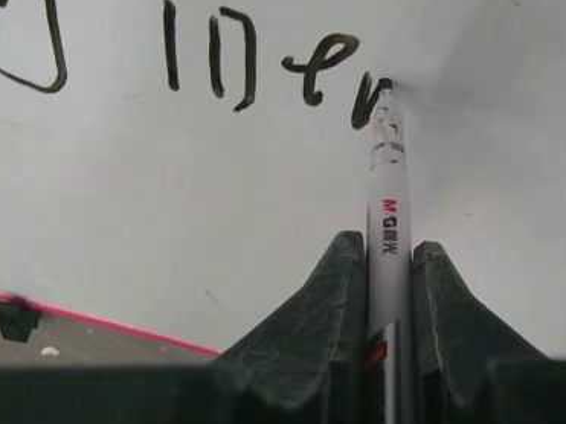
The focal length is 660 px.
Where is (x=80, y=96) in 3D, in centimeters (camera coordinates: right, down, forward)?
(-6.4, -3.8, 22.6)

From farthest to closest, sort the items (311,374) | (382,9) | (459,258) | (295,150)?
1. (459,258)
2. (295,150)
3. (382,9)
4. (311,374)

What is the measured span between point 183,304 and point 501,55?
0.214m

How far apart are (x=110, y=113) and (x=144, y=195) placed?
0.044 metres

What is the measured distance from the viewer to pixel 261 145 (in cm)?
22.1

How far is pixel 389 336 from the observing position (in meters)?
0.106

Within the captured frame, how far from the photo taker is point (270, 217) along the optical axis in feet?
0.829

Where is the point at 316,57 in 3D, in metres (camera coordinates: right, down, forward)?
(0.010, -0.043, 0.182)

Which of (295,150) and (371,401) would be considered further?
(295,150)

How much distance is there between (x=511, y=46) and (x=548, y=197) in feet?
0.204

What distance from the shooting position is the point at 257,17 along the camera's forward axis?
0.584 feet

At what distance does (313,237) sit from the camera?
25.6cm

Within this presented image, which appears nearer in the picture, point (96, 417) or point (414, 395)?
point (96, 417)

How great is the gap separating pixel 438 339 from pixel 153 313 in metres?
0.276

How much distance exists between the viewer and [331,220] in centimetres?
24.4

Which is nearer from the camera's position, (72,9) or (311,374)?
(311,374)

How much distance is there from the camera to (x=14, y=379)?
0.125 feet

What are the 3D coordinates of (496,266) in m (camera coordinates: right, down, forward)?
(0.079, 0.020, 0.236)

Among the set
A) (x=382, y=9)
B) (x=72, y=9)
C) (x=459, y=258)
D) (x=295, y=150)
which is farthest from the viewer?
(x=459, y=258)

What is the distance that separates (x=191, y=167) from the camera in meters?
0.242

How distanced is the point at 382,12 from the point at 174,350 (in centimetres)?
29.3

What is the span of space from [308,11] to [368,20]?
1.6 centimetres

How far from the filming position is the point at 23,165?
0.269 m
